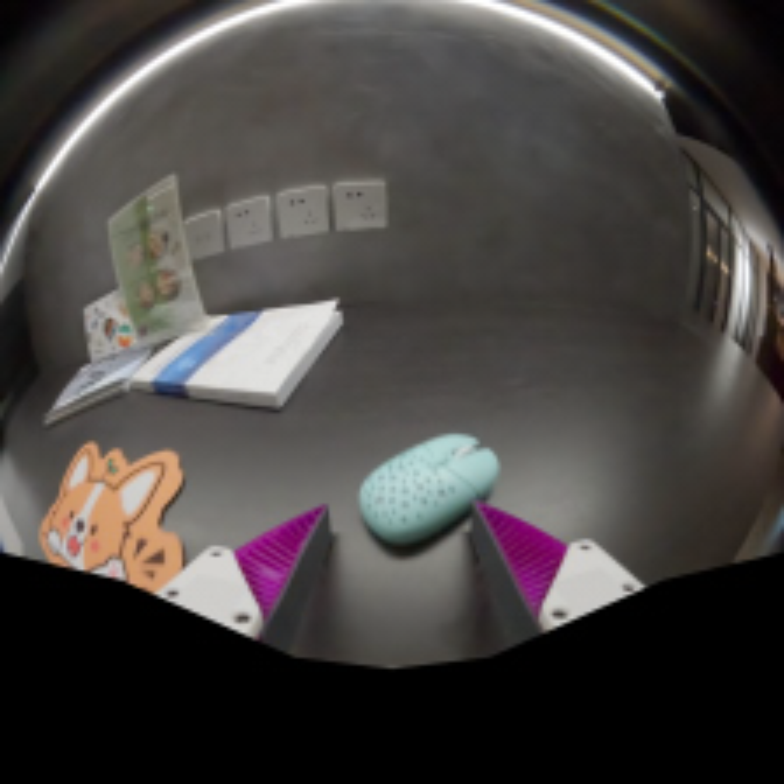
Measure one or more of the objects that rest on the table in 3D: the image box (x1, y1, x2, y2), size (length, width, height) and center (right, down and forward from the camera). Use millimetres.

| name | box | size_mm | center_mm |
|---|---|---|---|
| light blue computer mouse | [360, 434, 500, 546] | [97, 53, 36] | [27, 67, 198] |

